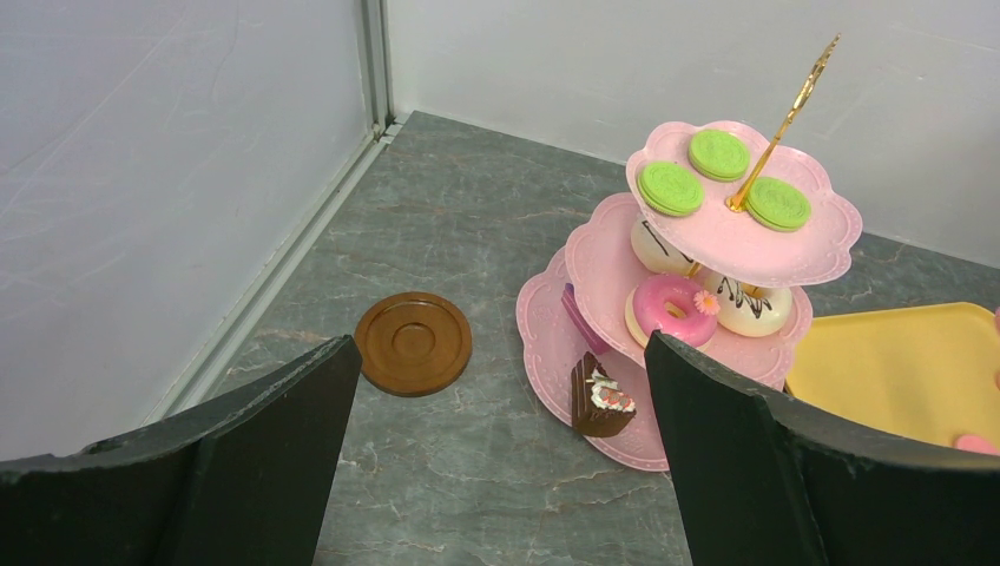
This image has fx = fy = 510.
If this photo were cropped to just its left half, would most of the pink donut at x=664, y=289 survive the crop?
no
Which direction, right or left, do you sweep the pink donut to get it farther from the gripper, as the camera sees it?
right
